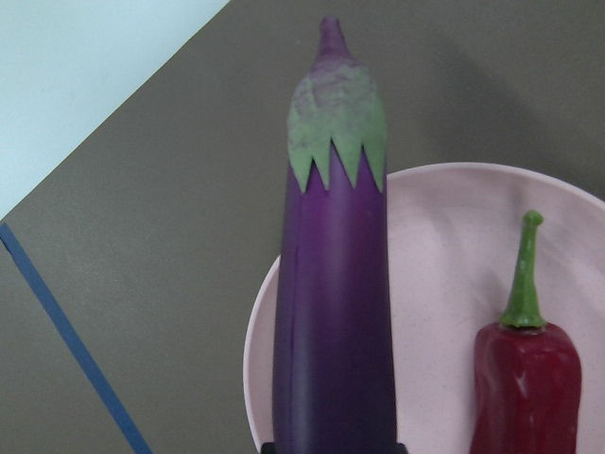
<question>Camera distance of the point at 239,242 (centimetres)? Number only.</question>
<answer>24.6</answer>
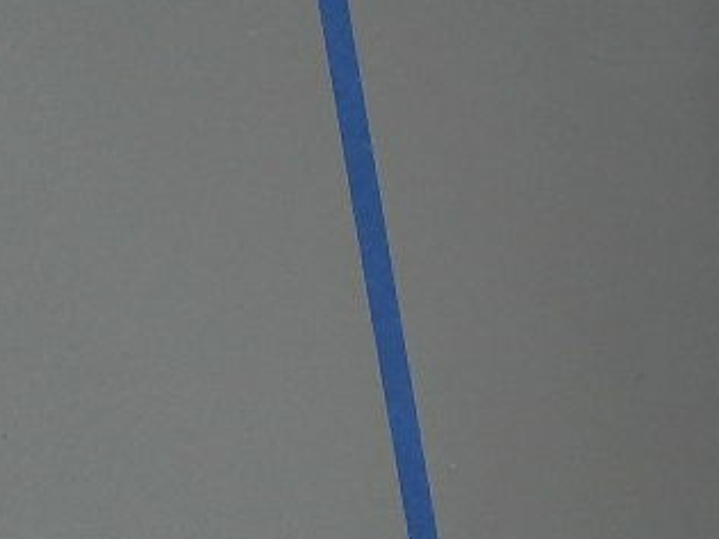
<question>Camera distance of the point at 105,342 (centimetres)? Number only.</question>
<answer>37.1</answer>
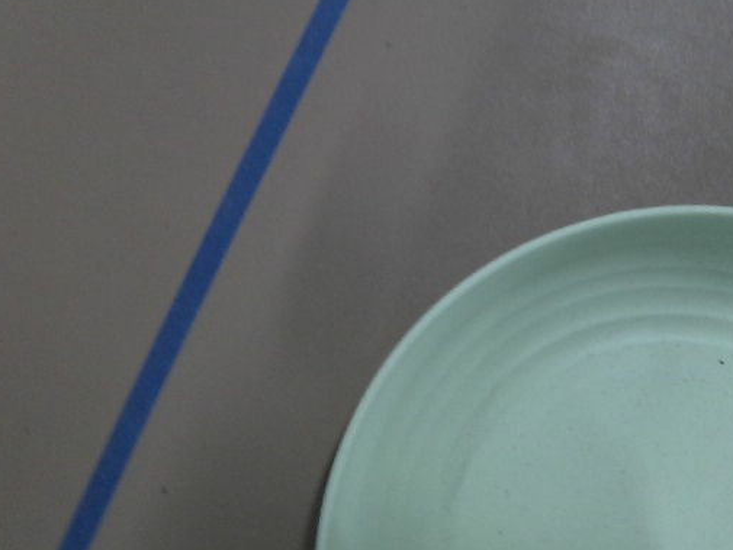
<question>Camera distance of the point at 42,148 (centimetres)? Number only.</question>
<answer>26.6</answer>
